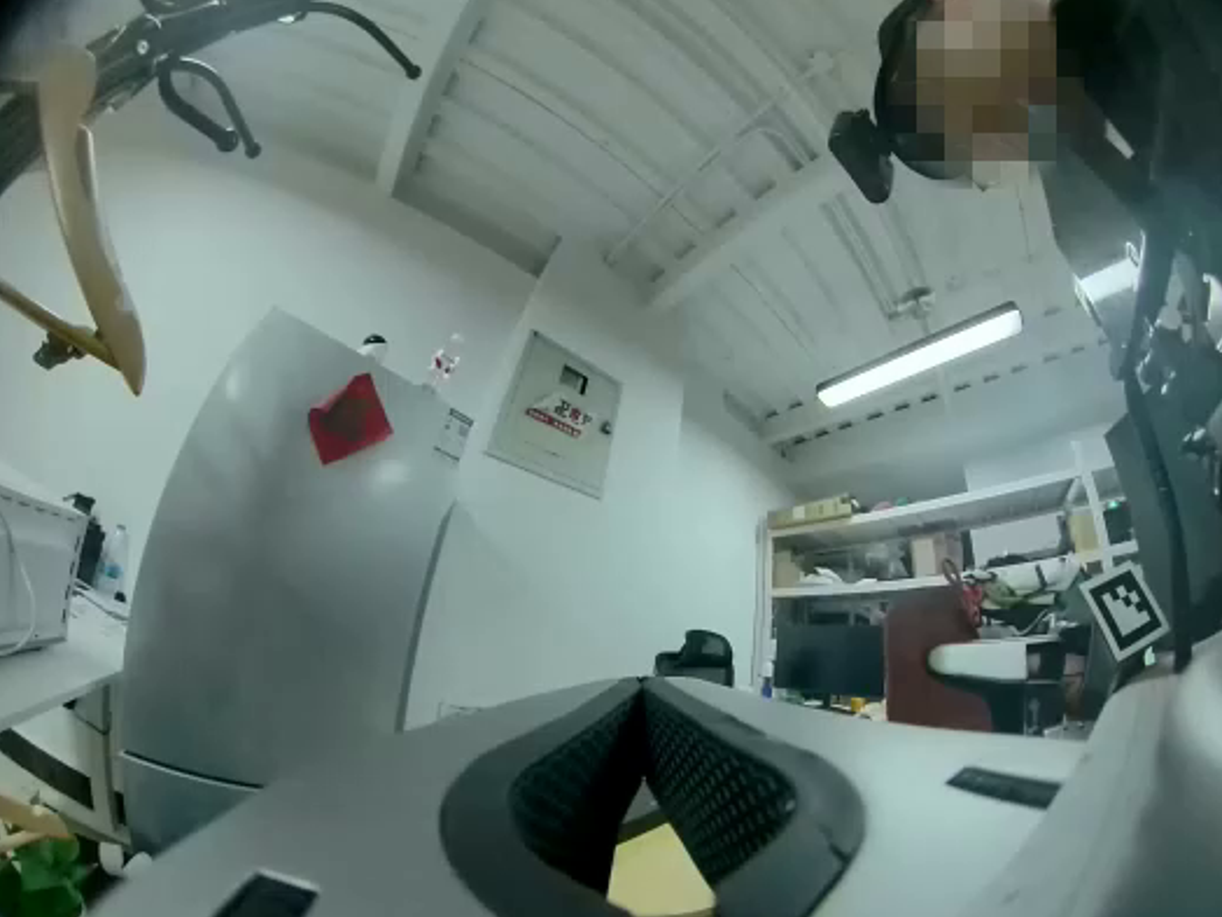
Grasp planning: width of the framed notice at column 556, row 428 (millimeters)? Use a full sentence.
From the image, the width of the framed notice at column 556, row 428 is estimated at 455 millimeters.
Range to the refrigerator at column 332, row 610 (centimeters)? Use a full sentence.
Measured from the camera, the refrigerator at column 332, row 610 is 49.5 centimeters away.
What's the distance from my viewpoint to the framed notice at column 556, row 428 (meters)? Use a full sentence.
The distance from the camera to the framed notice at column 556, row 428 is 1.300 meters.
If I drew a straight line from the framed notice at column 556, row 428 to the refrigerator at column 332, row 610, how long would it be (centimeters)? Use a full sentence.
As the crow flies, the framed notice at column 556, row 428 to the refrigerator at column 332, row 610 is 96.1 centimeters.
